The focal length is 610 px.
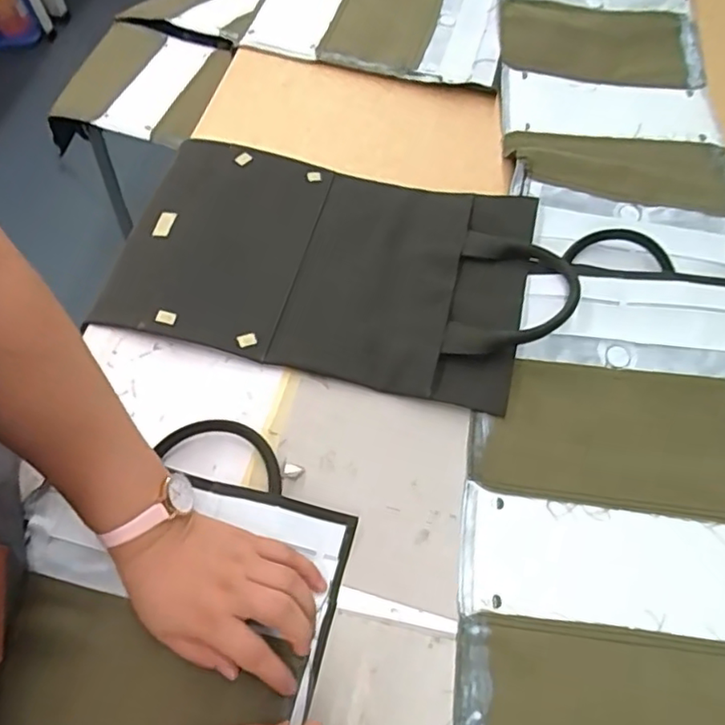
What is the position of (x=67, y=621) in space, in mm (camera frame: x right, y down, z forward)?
(-201, 178, 419)

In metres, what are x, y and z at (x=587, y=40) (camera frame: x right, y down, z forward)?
(0.272, -0.388, 0.727)

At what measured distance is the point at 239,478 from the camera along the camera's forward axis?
480 mm

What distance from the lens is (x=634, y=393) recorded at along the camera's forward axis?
20.31 inches

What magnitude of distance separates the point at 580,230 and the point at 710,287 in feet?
0.423

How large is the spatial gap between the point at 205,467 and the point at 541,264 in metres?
0.348

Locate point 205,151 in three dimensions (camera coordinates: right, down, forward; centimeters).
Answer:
(-16.1, -21.6, 63.5)

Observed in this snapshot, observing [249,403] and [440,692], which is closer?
[440,692]

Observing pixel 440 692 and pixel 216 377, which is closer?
pixel 440 692

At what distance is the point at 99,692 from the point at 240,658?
96 mm

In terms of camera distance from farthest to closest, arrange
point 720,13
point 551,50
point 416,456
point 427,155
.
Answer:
point 720,13 → point 551,50 → point 427,155 → point 416,456

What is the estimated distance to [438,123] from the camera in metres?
0.673

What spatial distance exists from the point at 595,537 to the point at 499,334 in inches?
7.12

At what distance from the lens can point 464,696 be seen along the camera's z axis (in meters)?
0.405

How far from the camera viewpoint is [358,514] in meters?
0.464

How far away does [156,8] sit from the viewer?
117.5 centimetres

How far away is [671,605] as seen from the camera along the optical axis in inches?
17.19

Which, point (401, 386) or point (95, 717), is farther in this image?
point (401, 386)

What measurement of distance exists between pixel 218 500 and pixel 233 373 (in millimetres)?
112

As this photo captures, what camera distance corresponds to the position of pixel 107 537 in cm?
39.9

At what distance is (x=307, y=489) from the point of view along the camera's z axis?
475mm

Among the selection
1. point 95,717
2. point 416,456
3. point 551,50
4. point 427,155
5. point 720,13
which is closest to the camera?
point 95,717

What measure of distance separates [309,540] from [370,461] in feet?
0.259
